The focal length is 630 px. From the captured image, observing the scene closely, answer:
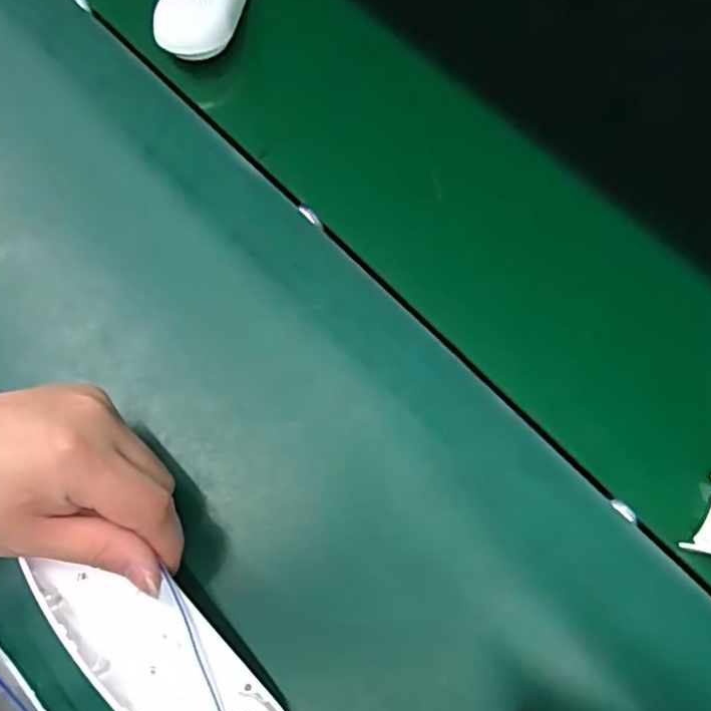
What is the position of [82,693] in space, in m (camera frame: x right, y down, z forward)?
(-0.132, 0.163, 0.273)

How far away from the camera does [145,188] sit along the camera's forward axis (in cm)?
39.6

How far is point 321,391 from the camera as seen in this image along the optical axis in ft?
1.10

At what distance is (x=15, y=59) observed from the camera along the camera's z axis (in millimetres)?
431

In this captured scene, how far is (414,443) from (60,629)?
0.19m

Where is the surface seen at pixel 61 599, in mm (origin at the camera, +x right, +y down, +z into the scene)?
(-129, 107, 253)

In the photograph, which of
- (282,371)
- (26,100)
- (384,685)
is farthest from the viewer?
(26,100)

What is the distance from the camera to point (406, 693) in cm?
27.3

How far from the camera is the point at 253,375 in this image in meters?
0.34

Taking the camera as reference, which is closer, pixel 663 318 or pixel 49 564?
pixel 49 564

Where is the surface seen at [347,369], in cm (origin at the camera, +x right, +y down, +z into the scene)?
(-0.6, 0.9, 33.9)

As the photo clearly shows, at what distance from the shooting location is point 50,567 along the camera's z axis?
0.854 feet

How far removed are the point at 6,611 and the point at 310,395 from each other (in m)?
0.19

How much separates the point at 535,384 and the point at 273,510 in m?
0.25

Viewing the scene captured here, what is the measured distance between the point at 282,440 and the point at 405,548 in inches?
3.35

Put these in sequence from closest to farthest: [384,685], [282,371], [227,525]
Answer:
1. [384,685]
2. [227,525]
3. [282,371]

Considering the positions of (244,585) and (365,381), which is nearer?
(244,585)

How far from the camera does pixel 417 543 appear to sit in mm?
299

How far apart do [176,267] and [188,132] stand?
0.280ft

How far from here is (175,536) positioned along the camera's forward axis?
258 mm

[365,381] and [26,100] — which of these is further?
[26,100]

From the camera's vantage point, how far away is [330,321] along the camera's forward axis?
0.35m
